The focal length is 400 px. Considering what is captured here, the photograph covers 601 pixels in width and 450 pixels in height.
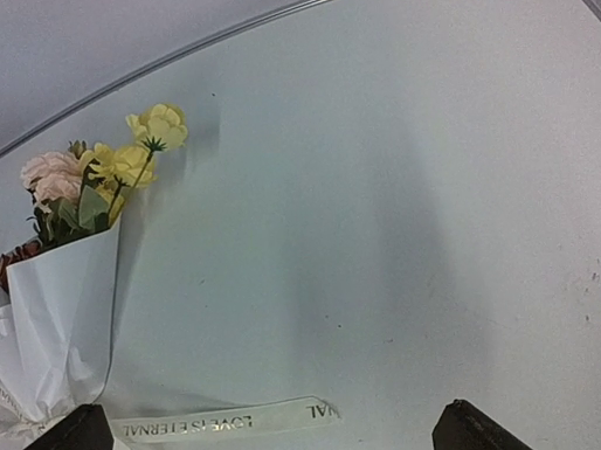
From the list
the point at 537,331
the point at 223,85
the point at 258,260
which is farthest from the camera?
the point at 223,85

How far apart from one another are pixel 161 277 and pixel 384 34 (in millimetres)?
354

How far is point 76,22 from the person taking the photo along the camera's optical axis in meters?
0.462

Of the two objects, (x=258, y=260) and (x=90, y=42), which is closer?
(x=258, y=260)

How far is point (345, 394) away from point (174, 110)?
273 mm

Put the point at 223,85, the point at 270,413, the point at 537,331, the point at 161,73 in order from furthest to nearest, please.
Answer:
the point at 161,73
the point at 223,85
the point at 270,413
the point at 537,331

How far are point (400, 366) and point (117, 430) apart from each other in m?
0.268

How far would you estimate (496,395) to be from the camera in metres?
0.249

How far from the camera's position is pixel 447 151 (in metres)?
0.334

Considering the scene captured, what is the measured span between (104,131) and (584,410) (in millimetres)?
616

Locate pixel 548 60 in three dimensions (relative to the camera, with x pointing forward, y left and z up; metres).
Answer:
(0.335, -0.255, 0.166)

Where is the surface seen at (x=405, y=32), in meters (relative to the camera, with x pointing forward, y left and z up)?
(0.405, -0.119, 0.214)

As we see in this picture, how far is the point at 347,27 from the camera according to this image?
43.4 cm

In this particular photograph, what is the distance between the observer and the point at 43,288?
0.972 feet

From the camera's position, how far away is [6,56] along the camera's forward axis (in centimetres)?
47.2

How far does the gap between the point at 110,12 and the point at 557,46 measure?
55.7 cm

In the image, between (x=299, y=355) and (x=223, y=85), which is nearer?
(x=299, y=355)

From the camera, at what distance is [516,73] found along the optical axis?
0.342 meters

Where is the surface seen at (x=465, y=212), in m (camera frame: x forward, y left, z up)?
(0.309, -0.134, 0.011)

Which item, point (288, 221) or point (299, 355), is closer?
point (299, 355)

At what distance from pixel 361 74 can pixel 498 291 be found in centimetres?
25.4

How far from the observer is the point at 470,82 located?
0.353 metres

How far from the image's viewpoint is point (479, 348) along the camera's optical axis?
266mm
